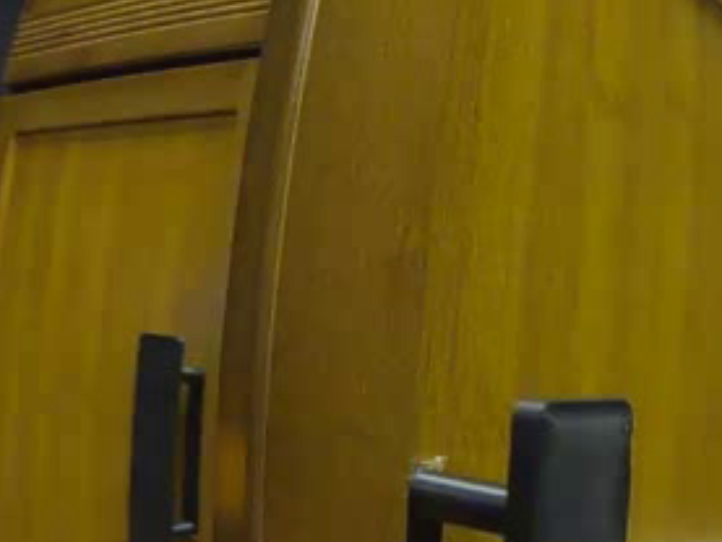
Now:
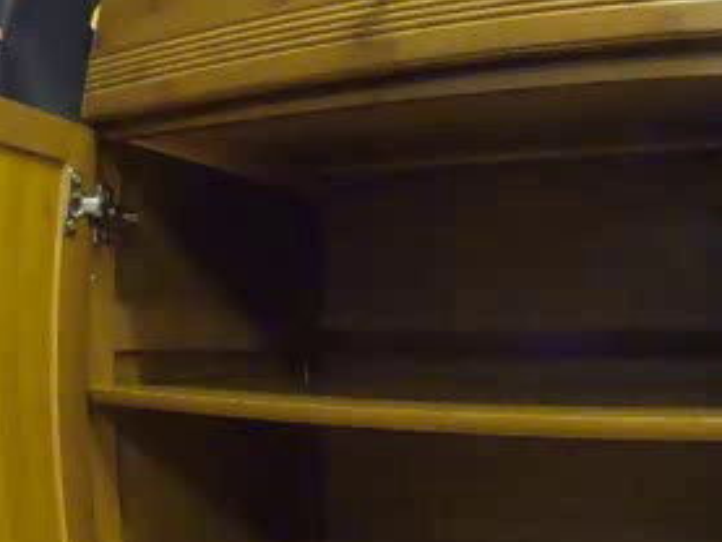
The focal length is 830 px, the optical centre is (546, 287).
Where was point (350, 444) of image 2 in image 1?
hidden
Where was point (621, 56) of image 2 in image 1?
hidden
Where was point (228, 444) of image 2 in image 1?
hidden
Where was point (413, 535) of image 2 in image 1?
out of view
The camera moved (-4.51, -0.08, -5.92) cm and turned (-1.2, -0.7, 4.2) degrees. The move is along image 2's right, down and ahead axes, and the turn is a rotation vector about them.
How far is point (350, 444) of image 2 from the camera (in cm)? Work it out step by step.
Match in image 1: hidden, so can't triangulate
Estimated depth ≈ 85.4 cm
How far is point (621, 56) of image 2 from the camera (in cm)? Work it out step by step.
Match in image 1: hidden, so can't triangulate
Estimated depth ≈ 45.9 cm
